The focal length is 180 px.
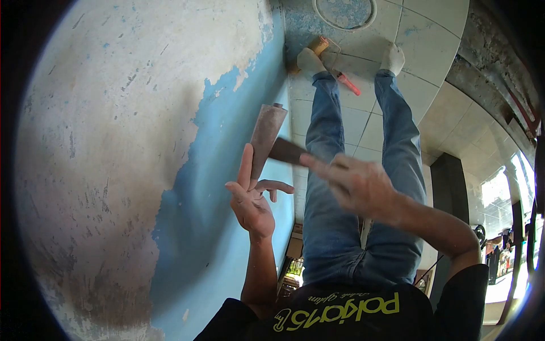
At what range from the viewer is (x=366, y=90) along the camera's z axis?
0.711m

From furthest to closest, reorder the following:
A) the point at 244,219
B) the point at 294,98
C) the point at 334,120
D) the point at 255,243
the point at 294,98
the point at 334,120
the point at 255,243
the point at 244,219

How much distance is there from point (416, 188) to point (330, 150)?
27.5cm

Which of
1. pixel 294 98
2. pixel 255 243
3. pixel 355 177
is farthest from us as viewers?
pixel 294 98

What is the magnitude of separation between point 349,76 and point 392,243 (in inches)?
28.28

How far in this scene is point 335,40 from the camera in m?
0.549

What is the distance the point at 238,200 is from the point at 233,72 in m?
0.328

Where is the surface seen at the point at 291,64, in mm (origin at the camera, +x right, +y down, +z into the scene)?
(45, -512, 701)

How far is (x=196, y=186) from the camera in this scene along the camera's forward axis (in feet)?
1.198

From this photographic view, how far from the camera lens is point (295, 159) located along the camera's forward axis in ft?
0.843

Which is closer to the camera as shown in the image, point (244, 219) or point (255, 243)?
point (244, 219)

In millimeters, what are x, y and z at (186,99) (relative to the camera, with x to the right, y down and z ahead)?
(-173, -135, 260)

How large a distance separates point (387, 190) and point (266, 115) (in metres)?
0.194

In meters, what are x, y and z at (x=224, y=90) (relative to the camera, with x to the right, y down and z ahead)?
(-0.135, -0.194, 0.358)

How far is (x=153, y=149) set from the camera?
21.9cm

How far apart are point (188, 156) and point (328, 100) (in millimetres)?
520

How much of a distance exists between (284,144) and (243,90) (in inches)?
11.04

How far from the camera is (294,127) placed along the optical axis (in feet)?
3.719

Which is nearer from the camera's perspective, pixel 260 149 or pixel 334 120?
pixel 260 149

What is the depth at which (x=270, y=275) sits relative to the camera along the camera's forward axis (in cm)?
30.1

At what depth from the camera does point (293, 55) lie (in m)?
0.661

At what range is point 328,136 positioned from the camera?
0.539 meters
